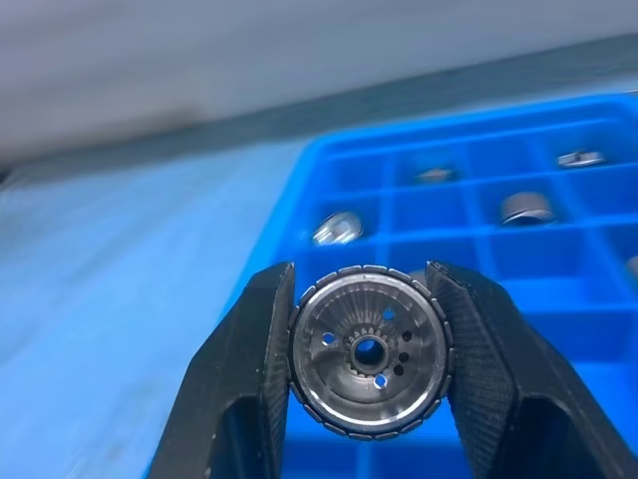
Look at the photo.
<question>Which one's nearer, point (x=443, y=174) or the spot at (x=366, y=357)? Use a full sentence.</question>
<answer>Between point (x=443, y=174) and the spot at (x=366, y=357), the one closer to the camera is the spot at (x=366, y=357).</answer>
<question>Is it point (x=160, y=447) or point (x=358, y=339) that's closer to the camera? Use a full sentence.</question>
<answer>The nearer to the camera, of point (x=160, y=447) and point (x=358, y=339), is point (x=160, y=447).</answer>
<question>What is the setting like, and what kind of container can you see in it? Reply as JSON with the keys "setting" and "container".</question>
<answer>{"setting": "a pale blue surface with a light wall behind it", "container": "a tray divided into compartments"}</answer>
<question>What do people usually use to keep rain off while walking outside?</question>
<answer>An umbrella</answer>
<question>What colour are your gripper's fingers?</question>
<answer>My gripper's fingers are black.</answer>
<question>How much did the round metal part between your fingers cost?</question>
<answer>I can't tell from the photo how much the round metal part cost.</answer>
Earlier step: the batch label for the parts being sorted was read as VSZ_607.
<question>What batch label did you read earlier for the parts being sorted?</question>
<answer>The batch label I read earlier was VSZ_607.</answer>
